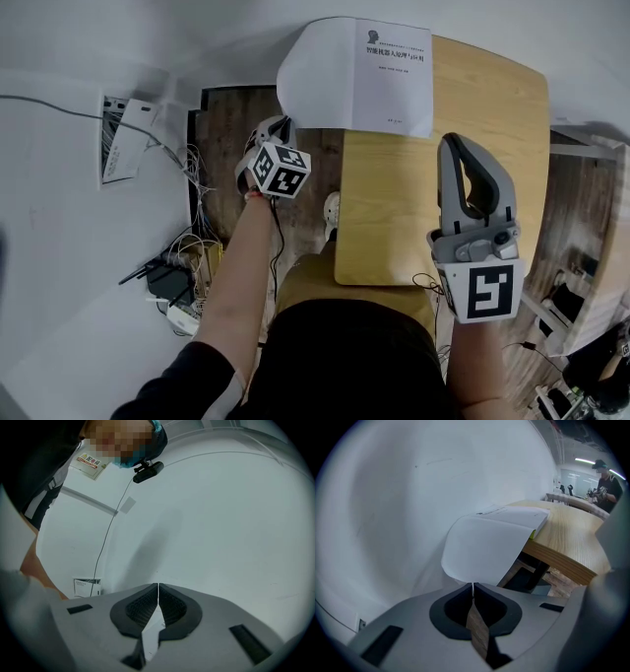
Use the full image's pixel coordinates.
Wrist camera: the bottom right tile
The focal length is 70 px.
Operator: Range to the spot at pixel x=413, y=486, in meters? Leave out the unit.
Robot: 0.163
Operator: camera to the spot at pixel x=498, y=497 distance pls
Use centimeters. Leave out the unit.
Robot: 36.9
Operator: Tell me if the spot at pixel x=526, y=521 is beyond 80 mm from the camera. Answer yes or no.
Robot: Yes.
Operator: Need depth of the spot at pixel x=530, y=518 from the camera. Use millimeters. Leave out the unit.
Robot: 152
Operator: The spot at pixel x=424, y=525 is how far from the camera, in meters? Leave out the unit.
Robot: 0.238
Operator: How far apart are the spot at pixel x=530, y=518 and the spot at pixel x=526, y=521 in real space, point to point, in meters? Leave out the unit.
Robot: 0.025
